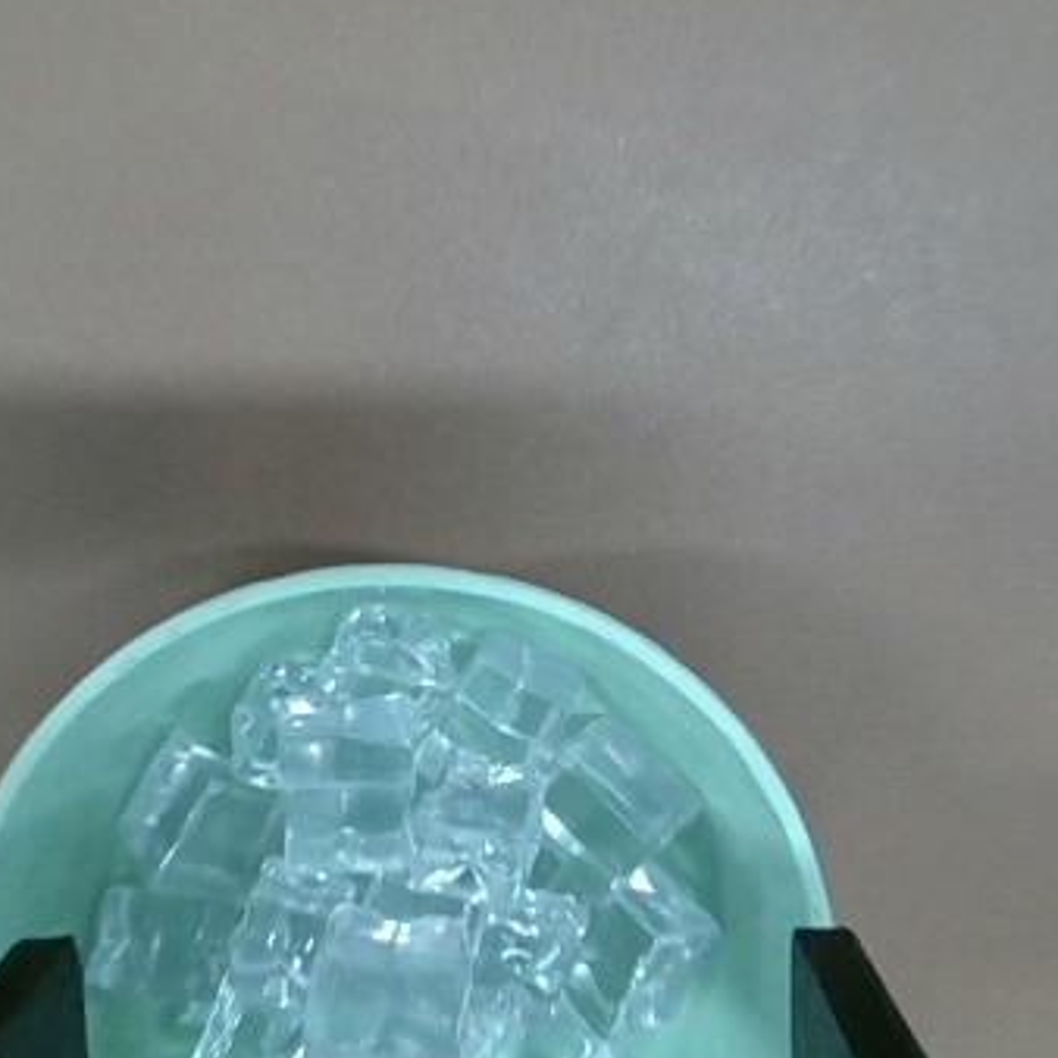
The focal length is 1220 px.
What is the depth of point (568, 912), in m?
0.205
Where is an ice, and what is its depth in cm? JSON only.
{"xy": [652, 934], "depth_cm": 20.3}
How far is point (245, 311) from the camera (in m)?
0.219
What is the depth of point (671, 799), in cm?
19.5
